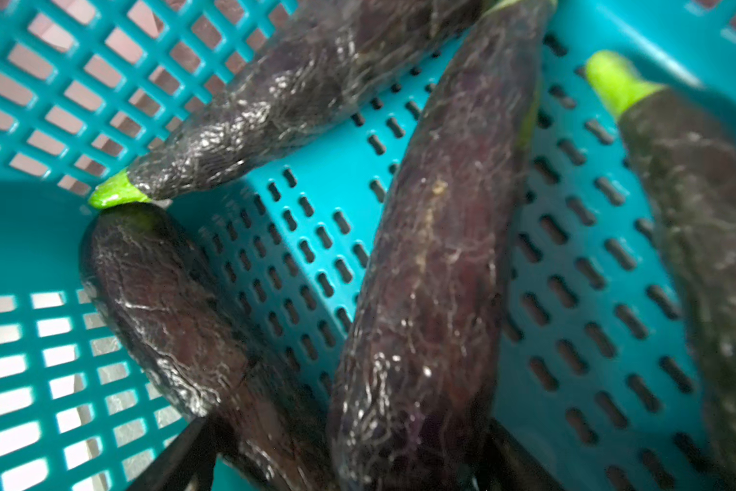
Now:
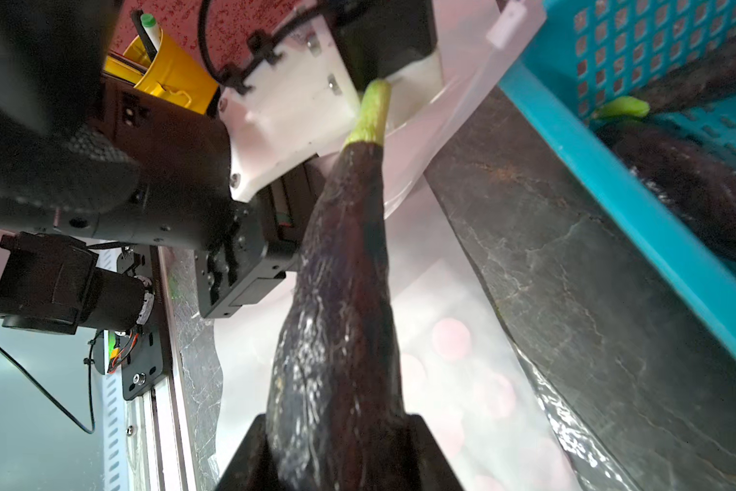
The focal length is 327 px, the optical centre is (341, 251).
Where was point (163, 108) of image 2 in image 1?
moved
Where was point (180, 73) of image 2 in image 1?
out of view
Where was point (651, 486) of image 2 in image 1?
out of view
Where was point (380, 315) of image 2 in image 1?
moved
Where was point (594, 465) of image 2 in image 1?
out of view
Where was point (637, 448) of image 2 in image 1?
out of view
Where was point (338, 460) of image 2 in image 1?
moved
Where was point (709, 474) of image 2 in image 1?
out of view
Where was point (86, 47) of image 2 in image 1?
moved
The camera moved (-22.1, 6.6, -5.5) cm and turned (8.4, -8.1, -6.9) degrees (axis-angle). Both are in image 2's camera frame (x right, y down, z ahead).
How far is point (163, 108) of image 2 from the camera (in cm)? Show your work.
Same point in image 1: it moved, so can't triangulate
Depth ≈ 12.1 cm
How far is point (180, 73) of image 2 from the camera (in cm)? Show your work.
Same point in image 1: out of view, so can't triangulate
Depth ≈ 37.2 cm
